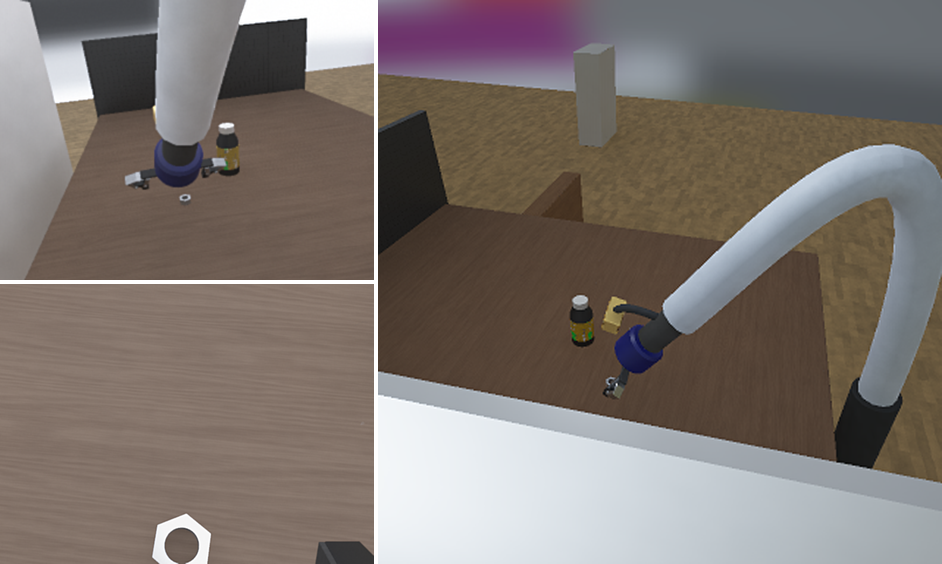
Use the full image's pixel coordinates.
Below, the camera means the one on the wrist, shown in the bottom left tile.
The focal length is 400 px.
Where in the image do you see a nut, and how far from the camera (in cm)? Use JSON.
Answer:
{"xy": [188, 526], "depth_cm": 14.5}

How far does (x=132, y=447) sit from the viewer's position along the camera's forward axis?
165 millimetres

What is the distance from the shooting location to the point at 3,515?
0.154 meters

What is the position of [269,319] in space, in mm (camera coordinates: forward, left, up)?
(187, -38, 49)

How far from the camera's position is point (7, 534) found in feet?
0.499

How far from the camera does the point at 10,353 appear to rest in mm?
177

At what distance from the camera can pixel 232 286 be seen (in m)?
0.192

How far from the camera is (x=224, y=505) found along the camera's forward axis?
158mm

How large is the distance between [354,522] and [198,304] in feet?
0.380

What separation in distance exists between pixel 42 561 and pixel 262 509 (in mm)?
86

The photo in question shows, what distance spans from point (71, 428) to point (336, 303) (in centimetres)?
13.5

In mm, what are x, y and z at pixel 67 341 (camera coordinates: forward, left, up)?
(180, 54, 38)

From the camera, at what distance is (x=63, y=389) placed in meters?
0.172

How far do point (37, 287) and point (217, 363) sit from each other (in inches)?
3.66

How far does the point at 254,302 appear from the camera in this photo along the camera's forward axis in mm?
189

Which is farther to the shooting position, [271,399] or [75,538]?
[271,399]
